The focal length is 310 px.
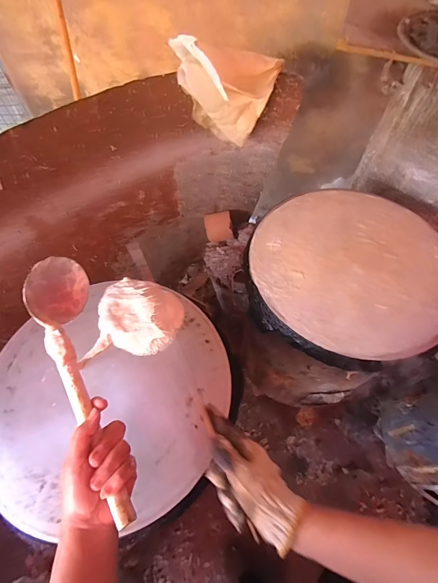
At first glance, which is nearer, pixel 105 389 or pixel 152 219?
pixel 105 389

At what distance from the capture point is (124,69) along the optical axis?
3.282ft

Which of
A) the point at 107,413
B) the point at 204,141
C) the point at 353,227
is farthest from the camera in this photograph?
the point at 204,141

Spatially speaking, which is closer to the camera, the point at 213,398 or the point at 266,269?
the point at 213,398

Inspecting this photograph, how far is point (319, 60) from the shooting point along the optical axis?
0.964 meters

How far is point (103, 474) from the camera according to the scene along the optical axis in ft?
1.061

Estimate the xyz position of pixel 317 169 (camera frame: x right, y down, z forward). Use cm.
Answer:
(41.6, -51.6, 130.7)

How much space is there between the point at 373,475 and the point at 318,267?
97.2 centimetres

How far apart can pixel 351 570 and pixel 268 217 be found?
553 mm

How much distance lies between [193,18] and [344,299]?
3.042ft

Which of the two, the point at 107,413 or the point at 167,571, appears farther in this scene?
the point at 167,571

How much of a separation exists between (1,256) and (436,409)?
0.980 m

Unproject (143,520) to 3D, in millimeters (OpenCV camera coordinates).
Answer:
(-97, 292, 393)

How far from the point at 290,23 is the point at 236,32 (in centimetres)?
15.6

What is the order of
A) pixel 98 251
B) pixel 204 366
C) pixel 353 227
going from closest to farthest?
pixel 204 366
pixel 353 227
pixel 98 251

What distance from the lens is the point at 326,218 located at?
63.4 centimetres

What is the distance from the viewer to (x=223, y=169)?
2.804 feet

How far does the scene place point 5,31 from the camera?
0.954 m

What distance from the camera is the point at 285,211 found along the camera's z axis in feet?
2.131

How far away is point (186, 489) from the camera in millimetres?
416

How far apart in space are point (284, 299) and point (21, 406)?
452 mm

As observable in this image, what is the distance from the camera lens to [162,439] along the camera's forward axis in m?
0.441

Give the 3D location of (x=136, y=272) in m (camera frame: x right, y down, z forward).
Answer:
(-0.284, -0.067, 1.058)
